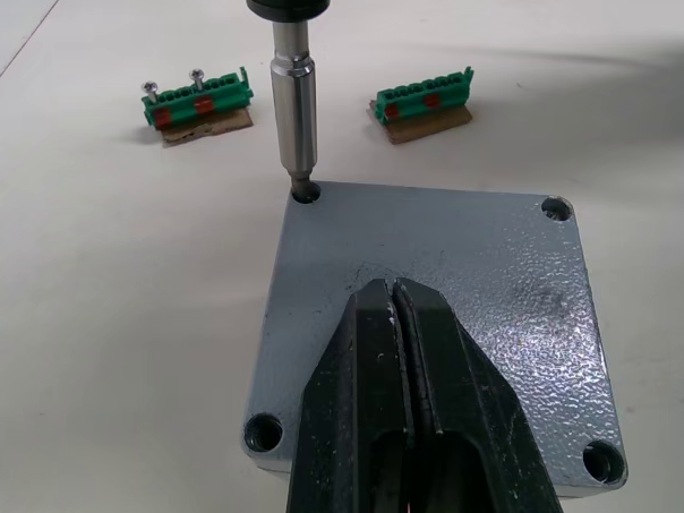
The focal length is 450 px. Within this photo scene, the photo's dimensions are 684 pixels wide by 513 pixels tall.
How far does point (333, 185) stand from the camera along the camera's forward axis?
123mm

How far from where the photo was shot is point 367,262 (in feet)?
0.36

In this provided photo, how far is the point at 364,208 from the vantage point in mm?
119

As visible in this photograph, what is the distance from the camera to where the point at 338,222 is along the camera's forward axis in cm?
11.7

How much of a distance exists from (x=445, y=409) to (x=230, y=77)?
7.49 inches

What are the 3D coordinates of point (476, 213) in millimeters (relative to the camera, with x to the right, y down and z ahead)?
(36, -12, 119)

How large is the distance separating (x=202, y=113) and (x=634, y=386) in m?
0.21

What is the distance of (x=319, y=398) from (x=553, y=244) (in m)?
0.08

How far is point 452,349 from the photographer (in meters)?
0.07

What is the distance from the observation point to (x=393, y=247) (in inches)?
4.47

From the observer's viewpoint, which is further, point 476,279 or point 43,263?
point 43,263

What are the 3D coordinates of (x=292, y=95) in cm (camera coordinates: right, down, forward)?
(-1.1, -3.6, 9.9)

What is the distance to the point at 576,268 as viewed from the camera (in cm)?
10.8

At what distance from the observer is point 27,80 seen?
0.775 feet

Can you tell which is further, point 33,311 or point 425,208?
point 33,311

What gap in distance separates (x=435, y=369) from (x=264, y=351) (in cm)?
4.7

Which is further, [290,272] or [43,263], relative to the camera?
[43,263]
